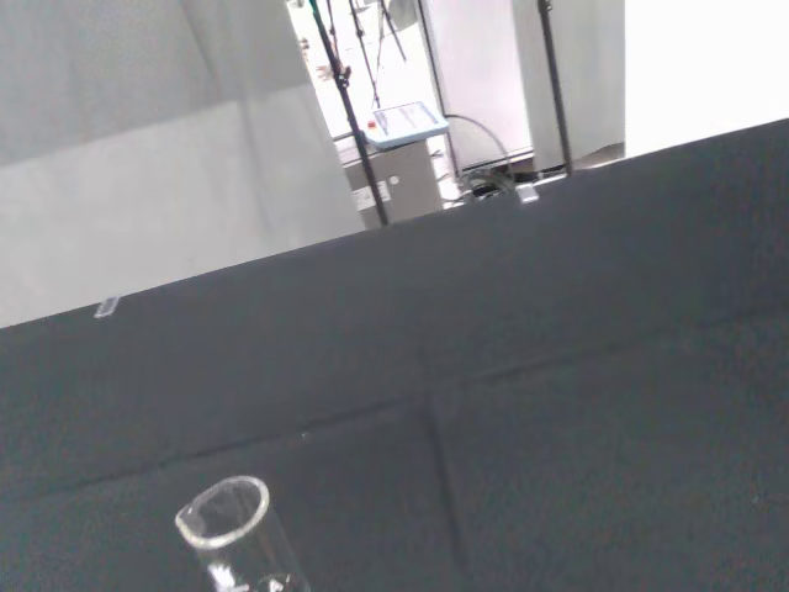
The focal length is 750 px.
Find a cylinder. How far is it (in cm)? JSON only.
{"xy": [223, 513], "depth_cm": 24.0}
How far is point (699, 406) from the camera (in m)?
0.503
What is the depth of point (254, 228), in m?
1.970
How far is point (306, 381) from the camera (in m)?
0.644
